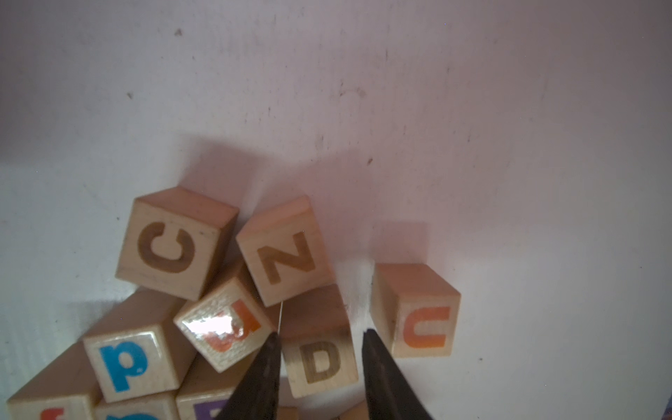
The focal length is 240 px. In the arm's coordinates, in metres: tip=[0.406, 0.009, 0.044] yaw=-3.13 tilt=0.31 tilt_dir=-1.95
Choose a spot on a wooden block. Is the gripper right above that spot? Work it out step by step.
Wooden block: at (414, 299)
Spot straight below the gripper: (326, 338)
Offset right in the image ~ 0.037 m
Offset up in the image ~ 0.015 m
Image right, in the arm's axes = (cos(yaw), sin(yaw)) = (cos(-3.13), sin(-3.13)) = (-1.000, -0.012)
Image up, in the arm's axes = (-sin(yaw), cos(yaw)) = (0.012, -1.000)
Move = offset right * image right + offset up * image up = 0.037 * (-1.000, -0.012) + 0.015 * (0.012, -1.000) = (-0.037, -0.015) m
Target = tip + move = (0.406, 0.009) + (-0.037, -0.015) = (0.369, -0.006) m
Distance to move = sqrt((-0.037)**2 + (-0.015)**2) = 0.040 m
Lined up (within 0.02 m)? 0.040 >= 0.02, so no
